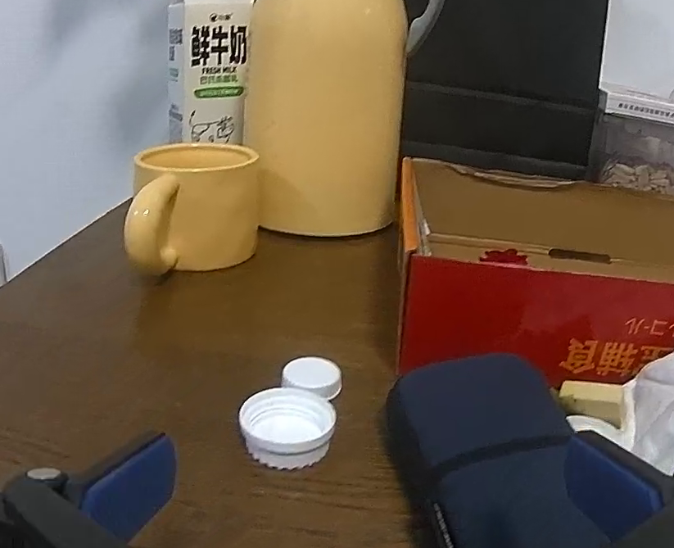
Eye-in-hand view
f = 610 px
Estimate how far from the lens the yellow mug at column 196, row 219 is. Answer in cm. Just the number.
41.6
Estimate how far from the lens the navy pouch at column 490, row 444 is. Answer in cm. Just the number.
21.9
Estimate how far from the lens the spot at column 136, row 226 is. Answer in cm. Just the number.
36.8
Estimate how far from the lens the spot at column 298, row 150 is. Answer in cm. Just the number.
48.4
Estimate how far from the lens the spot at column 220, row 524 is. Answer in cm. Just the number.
21.5
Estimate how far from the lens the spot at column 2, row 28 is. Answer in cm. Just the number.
74.5
